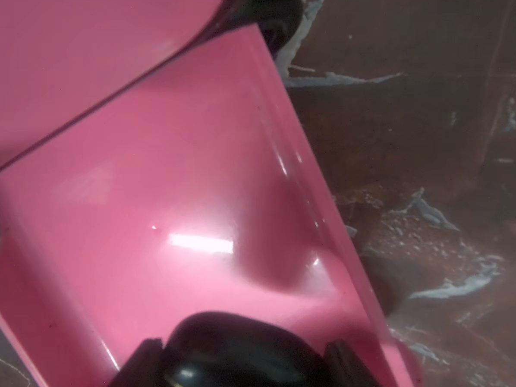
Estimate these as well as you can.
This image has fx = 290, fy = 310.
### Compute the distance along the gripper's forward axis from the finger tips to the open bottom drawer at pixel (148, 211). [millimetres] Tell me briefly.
Looks like 64 millimetres.

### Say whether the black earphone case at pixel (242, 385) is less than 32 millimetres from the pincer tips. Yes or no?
Yes

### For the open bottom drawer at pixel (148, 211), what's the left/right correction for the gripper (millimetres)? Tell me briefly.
About 48 millimetres left.

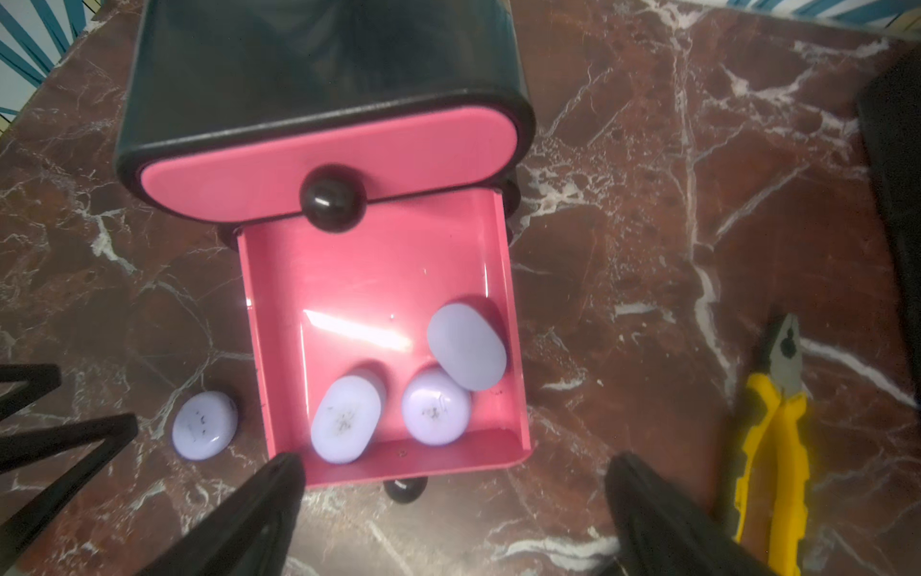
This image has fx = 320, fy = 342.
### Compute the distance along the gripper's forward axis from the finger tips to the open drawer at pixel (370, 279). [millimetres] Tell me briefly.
Looks like 150 millimetres.

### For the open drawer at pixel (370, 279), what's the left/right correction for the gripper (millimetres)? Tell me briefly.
About 62 millimetres left.

